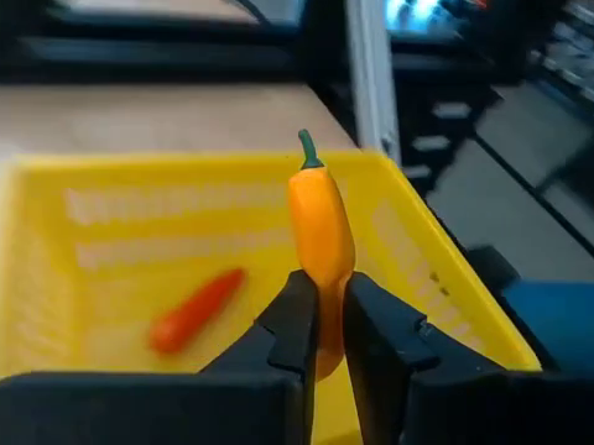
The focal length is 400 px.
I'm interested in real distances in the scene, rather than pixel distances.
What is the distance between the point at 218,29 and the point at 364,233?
228 mm

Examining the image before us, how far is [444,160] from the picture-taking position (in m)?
0.485

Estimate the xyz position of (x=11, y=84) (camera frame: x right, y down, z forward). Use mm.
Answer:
(-175, -84, 242)

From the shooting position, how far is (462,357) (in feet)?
0.205

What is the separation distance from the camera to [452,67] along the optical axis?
39.4 cm

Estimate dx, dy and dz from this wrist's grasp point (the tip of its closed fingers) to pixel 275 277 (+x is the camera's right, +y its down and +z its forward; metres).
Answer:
(-0.019, 0.006, 0.082)

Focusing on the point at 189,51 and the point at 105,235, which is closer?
the point at 105,235

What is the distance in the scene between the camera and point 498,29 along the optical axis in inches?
15.85

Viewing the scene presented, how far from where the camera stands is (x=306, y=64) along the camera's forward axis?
1.072ft

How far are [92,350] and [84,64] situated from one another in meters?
0.192

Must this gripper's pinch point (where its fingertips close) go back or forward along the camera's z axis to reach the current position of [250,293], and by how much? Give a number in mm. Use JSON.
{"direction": "forward", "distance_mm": 72}

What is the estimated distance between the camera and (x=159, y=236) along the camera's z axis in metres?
0.172

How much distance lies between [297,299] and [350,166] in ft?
0.364

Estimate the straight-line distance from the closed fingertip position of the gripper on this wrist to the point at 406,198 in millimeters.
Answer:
80

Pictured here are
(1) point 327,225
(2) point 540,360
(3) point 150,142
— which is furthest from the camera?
(3) point 150,142

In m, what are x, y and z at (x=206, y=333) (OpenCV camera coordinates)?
(-0.037, 0.045, 0.163)

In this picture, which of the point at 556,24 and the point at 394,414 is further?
the point at 556,24

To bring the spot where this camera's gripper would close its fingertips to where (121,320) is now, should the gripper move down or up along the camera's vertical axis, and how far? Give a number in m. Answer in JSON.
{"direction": "down", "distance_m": 0.019}

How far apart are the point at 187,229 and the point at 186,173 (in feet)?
0.095

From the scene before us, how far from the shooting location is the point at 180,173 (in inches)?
6.11

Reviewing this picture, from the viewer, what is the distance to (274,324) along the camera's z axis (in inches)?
2.89

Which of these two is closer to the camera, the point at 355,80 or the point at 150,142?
the point at 150,142

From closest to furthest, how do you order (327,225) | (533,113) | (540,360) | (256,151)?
(327,225), (540,360), (256,151), (533,113)

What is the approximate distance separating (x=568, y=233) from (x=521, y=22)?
153.3 cm

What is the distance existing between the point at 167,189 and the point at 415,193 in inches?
4.04

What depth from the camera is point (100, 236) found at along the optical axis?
159 millimetres

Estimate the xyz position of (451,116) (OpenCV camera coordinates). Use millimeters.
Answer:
(167, -115, 437)
